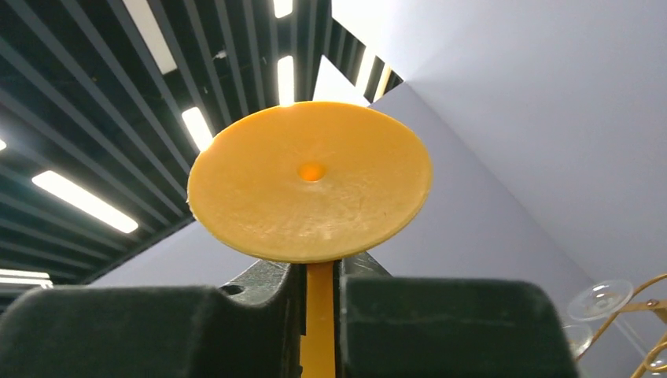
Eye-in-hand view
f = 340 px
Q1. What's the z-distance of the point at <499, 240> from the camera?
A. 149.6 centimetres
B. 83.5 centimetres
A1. B

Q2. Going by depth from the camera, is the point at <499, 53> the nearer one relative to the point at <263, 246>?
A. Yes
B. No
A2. B

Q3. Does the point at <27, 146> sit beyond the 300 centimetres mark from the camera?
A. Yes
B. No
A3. B

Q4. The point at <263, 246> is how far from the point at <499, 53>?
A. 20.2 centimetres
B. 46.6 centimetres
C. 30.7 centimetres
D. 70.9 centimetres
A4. D

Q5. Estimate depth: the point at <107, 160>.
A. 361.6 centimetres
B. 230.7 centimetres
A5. B

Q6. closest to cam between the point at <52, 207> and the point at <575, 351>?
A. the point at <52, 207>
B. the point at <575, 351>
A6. B

